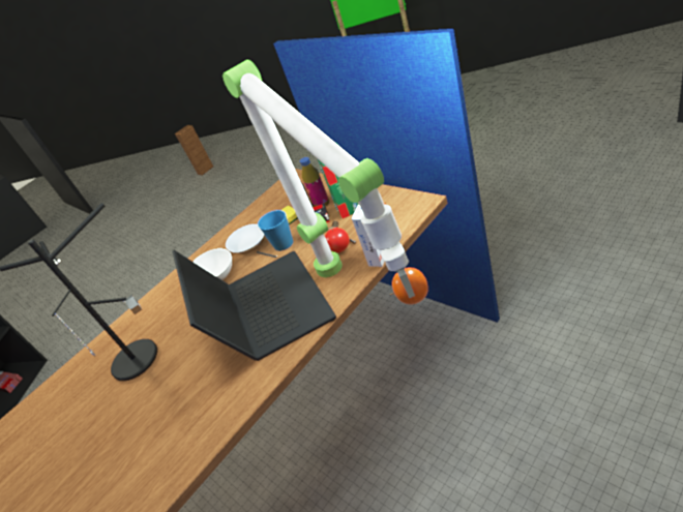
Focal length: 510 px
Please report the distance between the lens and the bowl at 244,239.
Roughly 1.61 m.
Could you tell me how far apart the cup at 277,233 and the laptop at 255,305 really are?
Looks like 0.23 m.
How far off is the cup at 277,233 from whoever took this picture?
Approximately 1.45 m.
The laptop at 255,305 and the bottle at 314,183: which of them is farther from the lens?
Probably the bottle.
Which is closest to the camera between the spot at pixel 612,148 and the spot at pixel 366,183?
The spot at pixel 366,183 is nearer.
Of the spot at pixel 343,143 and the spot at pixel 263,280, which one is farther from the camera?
The spot at pixel 343,143.
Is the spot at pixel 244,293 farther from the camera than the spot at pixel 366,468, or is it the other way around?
My answer is the spot at pixel 366,468.
